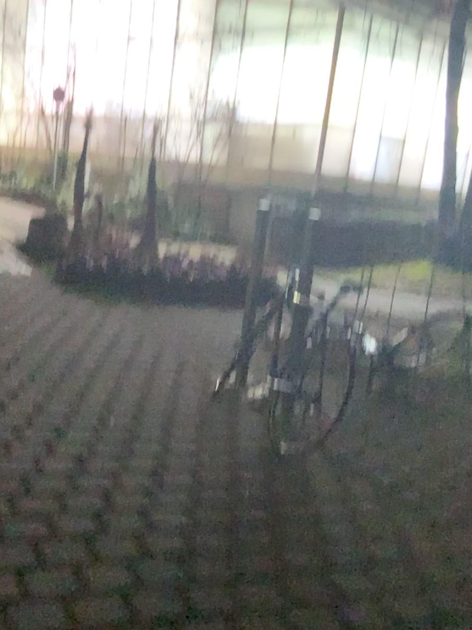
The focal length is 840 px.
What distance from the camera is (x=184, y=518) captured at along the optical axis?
11.2ft

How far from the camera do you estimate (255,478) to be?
4.00 metres

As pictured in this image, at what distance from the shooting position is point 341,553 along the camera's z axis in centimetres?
332

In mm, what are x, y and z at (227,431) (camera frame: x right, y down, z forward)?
(-45, 661, 4682)

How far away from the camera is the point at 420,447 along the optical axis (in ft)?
16.1

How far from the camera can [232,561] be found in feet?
10.2

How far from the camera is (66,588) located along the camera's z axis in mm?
2692

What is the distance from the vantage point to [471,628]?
9.52 feet

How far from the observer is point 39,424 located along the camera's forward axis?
4269mm

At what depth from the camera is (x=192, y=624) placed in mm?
2615
